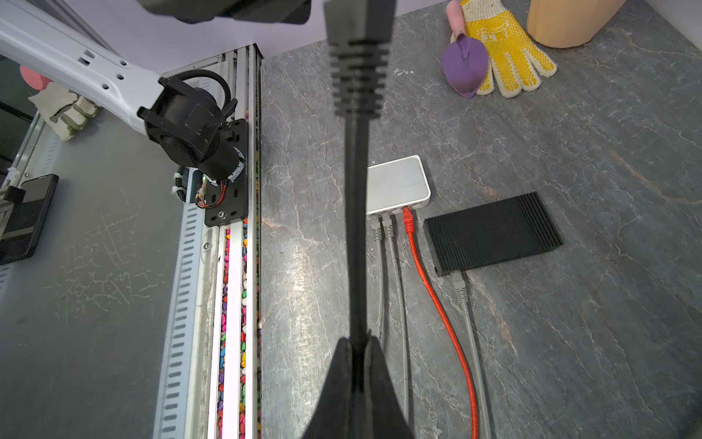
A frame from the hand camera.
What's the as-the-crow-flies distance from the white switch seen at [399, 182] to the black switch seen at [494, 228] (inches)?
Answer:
The distance is about 5.1 in.
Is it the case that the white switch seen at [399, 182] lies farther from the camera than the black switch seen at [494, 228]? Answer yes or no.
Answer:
yes
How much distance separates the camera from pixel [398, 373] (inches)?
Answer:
It's 11.1 in away.
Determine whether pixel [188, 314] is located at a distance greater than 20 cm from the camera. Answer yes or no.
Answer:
yes
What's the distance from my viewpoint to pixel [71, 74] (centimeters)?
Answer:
26.7 cm.
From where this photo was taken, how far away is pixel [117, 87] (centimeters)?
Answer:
28.3 cm from the camera.
